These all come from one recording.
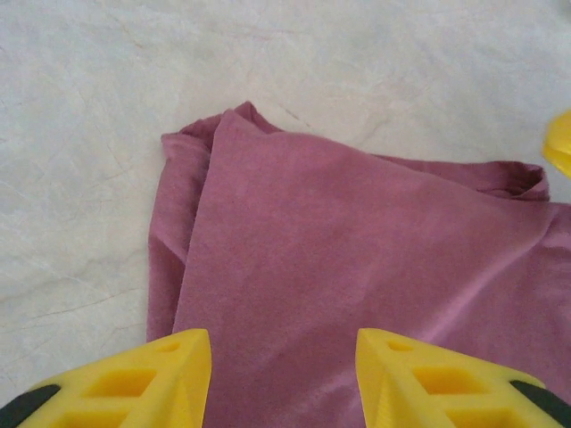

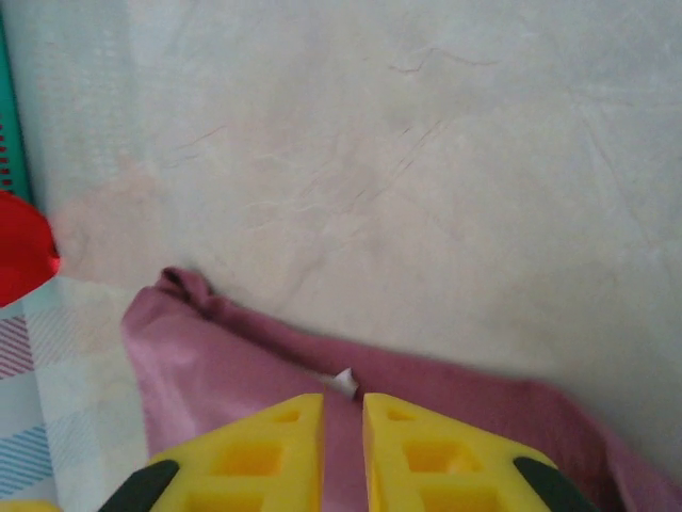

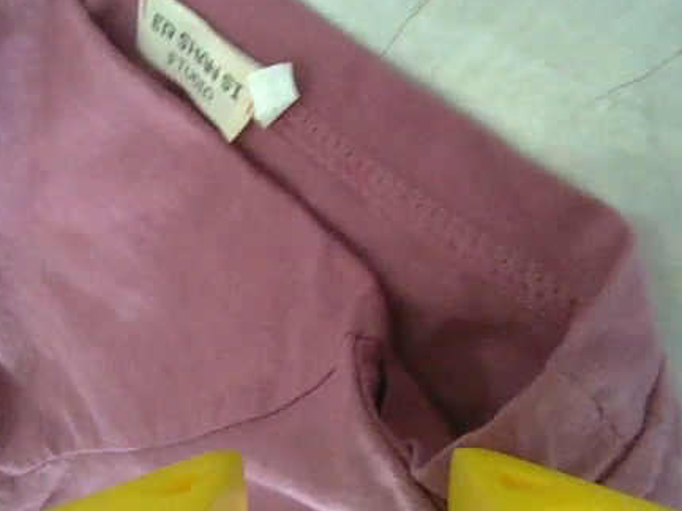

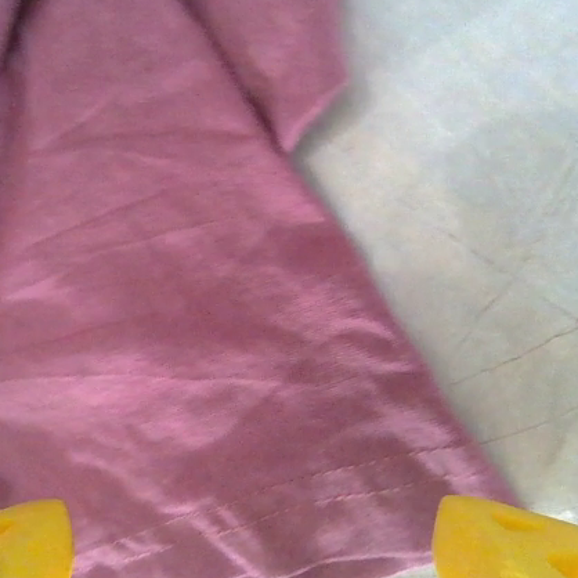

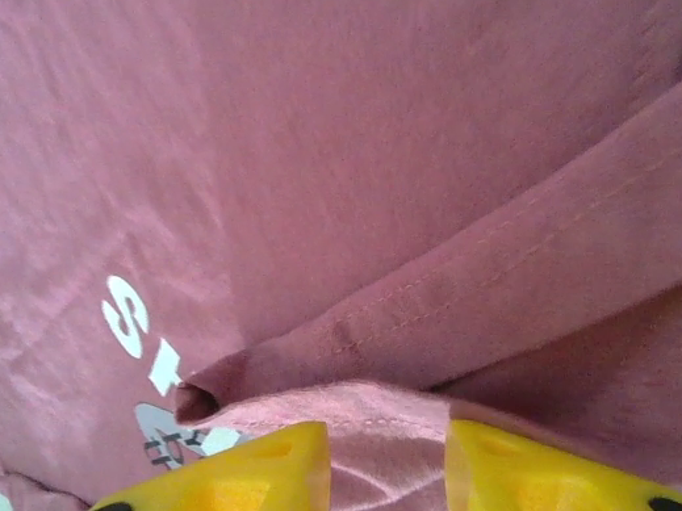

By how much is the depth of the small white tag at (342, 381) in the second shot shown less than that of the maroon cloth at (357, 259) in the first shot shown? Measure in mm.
41
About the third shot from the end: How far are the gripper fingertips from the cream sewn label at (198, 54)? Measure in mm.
90
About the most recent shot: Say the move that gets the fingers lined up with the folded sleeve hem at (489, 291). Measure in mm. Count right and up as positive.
[18, 26]
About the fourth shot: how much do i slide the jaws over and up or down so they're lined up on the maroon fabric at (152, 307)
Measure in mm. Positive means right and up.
[-23, 18]
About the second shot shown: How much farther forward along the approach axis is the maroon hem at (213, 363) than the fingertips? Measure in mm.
64
